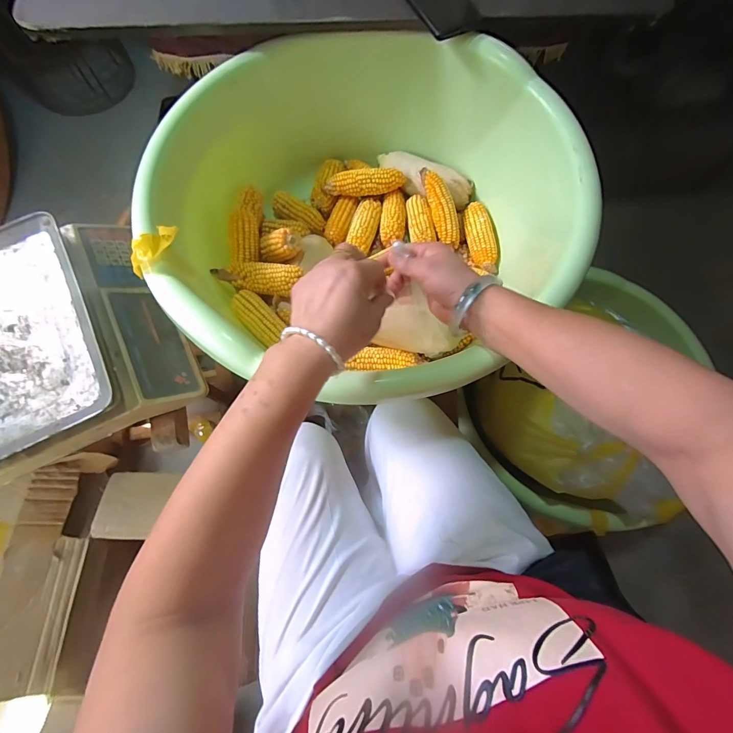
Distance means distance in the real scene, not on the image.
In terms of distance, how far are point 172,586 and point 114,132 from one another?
64.00 inches

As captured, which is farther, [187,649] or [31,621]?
[31,621]

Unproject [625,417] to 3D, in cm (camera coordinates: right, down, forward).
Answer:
(20.1, 4.0, 27.9)

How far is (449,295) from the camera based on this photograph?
0.363 meters

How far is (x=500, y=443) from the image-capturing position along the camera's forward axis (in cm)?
72.7

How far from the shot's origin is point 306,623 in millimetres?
362

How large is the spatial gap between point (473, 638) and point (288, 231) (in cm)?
52.9

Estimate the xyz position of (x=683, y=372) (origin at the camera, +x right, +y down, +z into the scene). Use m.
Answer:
(0.217, 0.004, 0.247)

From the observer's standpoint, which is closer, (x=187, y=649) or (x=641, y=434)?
(x=187, y=649)

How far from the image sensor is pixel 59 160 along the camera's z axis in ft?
3.948

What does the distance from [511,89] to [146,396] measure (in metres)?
0.686

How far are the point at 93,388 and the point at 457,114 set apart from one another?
2.278ft

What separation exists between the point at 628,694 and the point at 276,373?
10.05 inches

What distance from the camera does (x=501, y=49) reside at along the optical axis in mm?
501

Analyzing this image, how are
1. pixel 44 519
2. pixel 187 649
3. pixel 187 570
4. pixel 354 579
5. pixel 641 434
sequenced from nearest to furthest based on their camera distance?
pixel 187 649 → pixel 187 570 → pixel 641 434 → pixel 354 579 → pixel 44 519

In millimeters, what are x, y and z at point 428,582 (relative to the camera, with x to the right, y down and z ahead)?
(62, 217, 362)

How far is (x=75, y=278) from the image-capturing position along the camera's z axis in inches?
20.84

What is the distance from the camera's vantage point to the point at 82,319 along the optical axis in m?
0.507

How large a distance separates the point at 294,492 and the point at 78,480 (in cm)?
65.1

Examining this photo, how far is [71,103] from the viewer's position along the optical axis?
117.8cm

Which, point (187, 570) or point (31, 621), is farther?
point (31, 621)

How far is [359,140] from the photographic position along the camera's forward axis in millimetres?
667

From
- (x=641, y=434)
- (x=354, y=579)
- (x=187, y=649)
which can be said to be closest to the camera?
(x=187, y=649)
